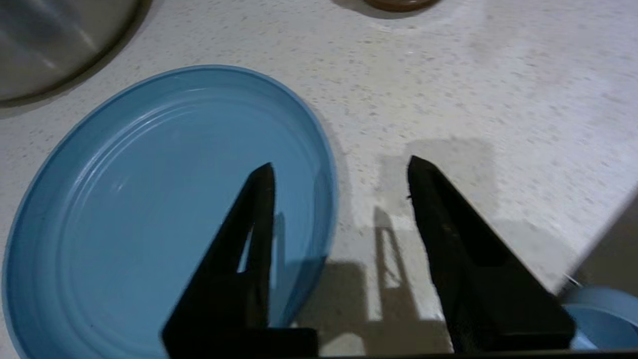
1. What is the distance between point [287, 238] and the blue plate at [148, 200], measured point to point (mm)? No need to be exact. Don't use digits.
One hundred eleven millimetres.
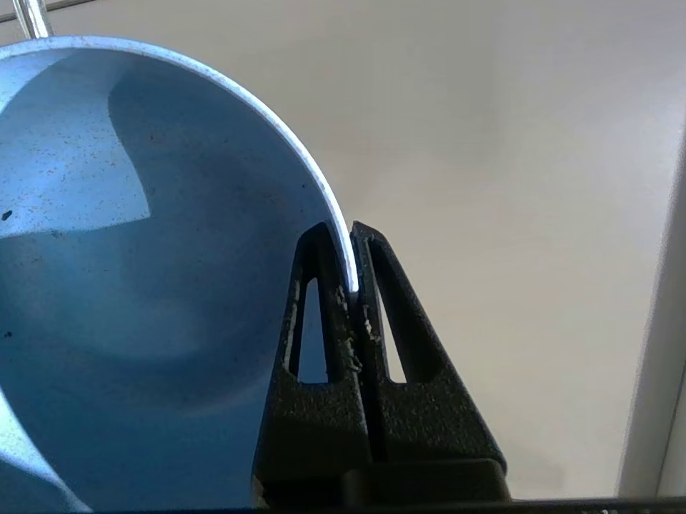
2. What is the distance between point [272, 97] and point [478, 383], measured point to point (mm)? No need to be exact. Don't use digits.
One hundred seventy-six millimetres.
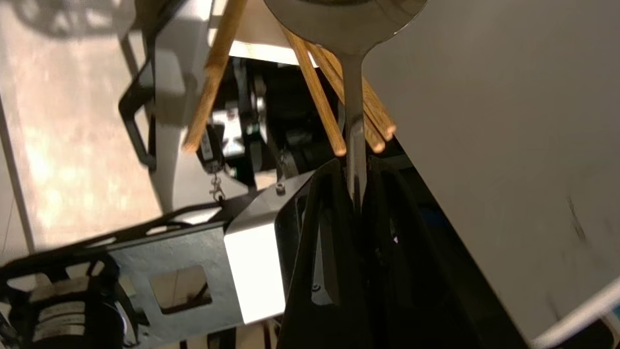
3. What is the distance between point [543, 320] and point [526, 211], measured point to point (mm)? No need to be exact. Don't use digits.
Fifty-one millimetres.
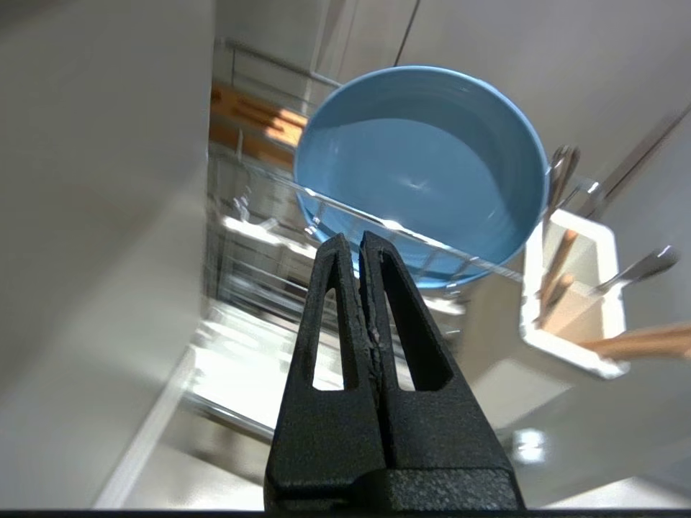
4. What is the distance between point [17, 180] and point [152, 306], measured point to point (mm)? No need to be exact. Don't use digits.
One hundred sixty-one millimetres.
